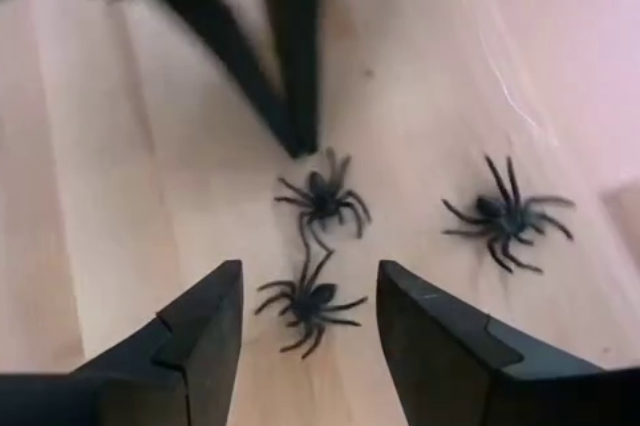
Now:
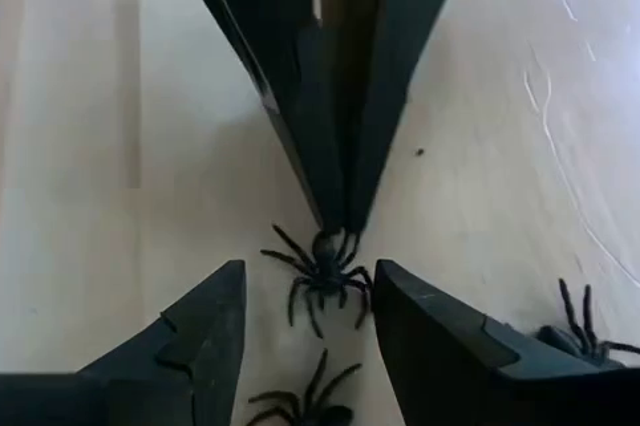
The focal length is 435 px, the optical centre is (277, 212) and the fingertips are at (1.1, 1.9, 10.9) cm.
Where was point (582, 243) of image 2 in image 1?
[507, 116]
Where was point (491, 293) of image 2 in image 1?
[439, 183]
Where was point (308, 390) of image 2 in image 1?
[302, 277]
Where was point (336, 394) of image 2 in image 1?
[321, 276]
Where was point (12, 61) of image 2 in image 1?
[38, 74]
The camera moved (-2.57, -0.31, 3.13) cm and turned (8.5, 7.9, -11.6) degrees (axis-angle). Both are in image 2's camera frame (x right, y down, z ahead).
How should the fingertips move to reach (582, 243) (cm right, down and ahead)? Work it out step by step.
Same point in image 1: (507, 116)
Lens distortion: small
Corrected for the turn = (507, 116) rotated by (-8.5, -7.9, 11.6) degrees = (440, 224)
Shift in x = 440 − 582 = -142 px
Pixels from centre = 440 − 277 = 163 px
Depth = (focal length × move right − pixels from centre × move ahead) / shift = (435 × (-2.57) − 163 × 3.13) / (-142) = (-1117.95 − 510.19) / (-142) = -1628.14 / (-142) = 11.5 cm
Right of the camera = (x − centre x) × depth / focal length = (582 − 277) × 11.5 / 435 = 8.1 cm
Down from the camera = (y − centre y) × depth / focal length = (243 − 212) × 11.5 / 435 = 0.8 cm
Offset = (right, down, depth) − fingertips = (8.1, 0.8, 11.5) − (1.1, 1.9, 10.9) = (7.0, -1.1, 0.6) cm
Between the fingers? no
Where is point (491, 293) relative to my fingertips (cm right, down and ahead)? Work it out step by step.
Same point in image 1: (439, 183)
Lens distortion: small
Corrected for the turn = (439, 183) rotated by (-8.5, -7.9, 11.6) degrees = (371, 273)
Shift in x = 371 − 491 = -120 px
Pixels from centre = 371 − 277 = 94 px
Depth = (focal length × move right − pixels from centre × move ahead) / shift = (435 × (-2.57) − 94 × 3.13) / (-120) = (-1117.95 − 294.22) / (-120) = -1412.17 / (-120) = 11.8 cm
Right of the camera = (x − centre x) × depth / focal length = (491 − 277) × 11.8 / 435 = 5.8 cm
Down from the camera = (y − centre y) × depth / focal length = (293 − 212) × 11.8 / 435 = 2.2 cm
Offset = (right, down, depth) − fingertips = (5.8, 2.2, 11.8) − (1.1, 1.9, 10.9) = (4.7, 0.3, 0.9) cm
Between the fingers? maybe
